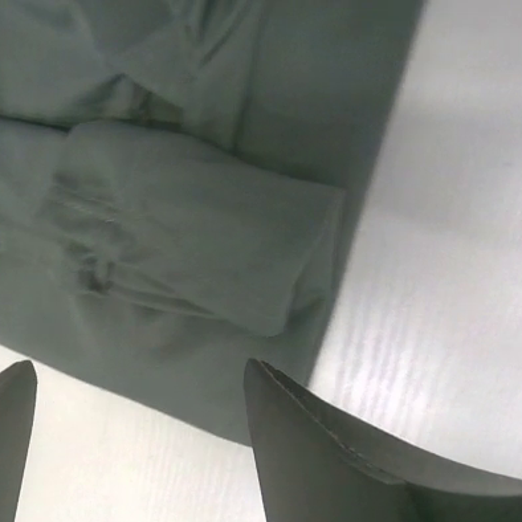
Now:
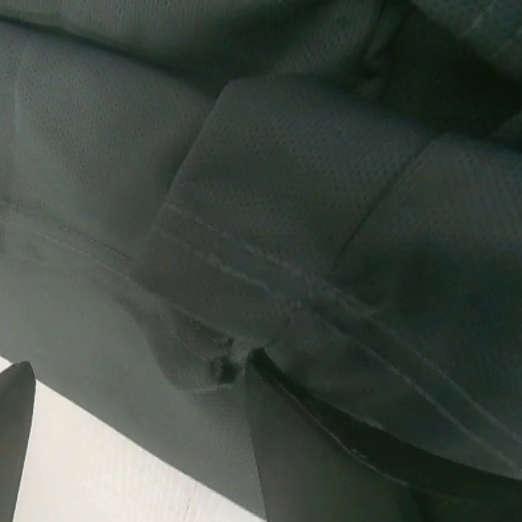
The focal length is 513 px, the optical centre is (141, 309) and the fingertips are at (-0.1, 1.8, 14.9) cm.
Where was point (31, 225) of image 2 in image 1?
out of view
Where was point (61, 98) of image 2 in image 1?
[3, 149]
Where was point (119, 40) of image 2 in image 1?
[32, 116]
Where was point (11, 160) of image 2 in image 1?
out of view
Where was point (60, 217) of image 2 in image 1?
[5, 218]
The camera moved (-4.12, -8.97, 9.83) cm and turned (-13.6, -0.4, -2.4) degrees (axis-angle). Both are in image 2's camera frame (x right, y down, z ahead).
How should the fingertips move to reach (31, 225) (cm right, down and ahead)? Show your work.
In image 1: out of view, so can't triangulate
Depth ≈ 18.1 cm
Right of the camera = (x − centre x) × depth / focal length = (31 − 141) × 18.1 / 513 = -3.9 cm
Down from the camera = (y − centre y) × depth / focal length = (225 − 309) × 18.1 / 513 = -3.0 cm
From the fingertips = (right, down, depth) − fingertips = (-3.9, -3.0, 18.1) − (-0.1, 1.8, 14.9) = (-3.8, -4.8, 3.2) cm
Would closing now pinch that exact spot? no
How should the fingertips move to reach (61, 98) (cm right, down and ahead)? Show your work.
In image 1: (3, 149)
Lens distortion: small
Without the rotation = (3, 149) rotated by (13.6, 0.4, 2.4) degrees = (2, -4)
Disparity in y = -4 − 98 = -102 px
Pixels from centre = -4 − 309 = -313 px
Depth = (focal length × move down − pixels from centre × move ahead) / disparity = (513 × (-8.97) − (-313) × 9.83) / (-102) = (-4601.61 − (-3076.79)) / (-102) = -1524.82 / (-102) = 14.9 cm
Right of the camera = (x − centre x) × depth / focal length = (61 − 141) × 14.9 / 513 = -2.3 cm
Down from the camera = (y − centre y) × depth / focal length = (98 − 309) × 14.9 / 513 = -6.1 cm
From the fingertips = (right, down, depth) − fingertips = (-2.3, -6.1, 14.9) − (-0.1, 1.8, 14.9) = (-2.2, -7.9, 0.0) cm
Would closing now pinch that exact spot? no
